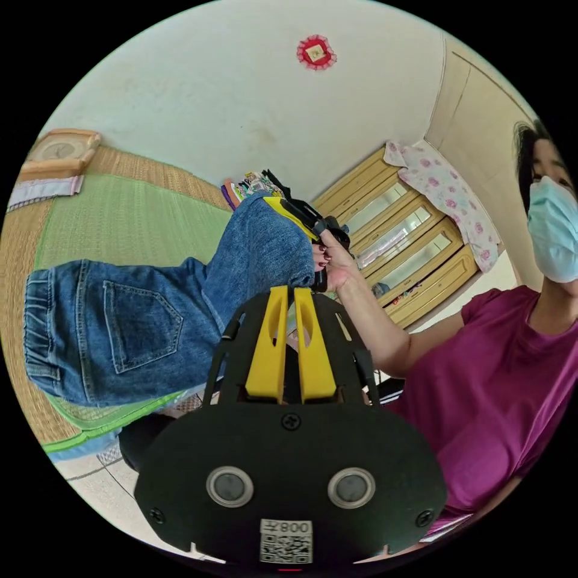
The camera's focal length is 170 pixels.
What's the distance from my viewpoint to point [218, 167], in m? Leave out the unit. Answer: 1.135
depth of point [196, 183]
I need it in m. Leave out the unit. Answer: 1.024
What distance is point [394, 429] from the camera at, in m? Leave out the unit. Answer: 0.041
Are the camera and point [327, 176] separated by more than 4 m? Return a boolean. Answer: false
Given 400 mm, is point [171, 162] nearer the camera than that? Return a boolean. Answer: false
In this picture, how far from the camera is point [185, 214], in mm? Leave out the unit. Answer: 761
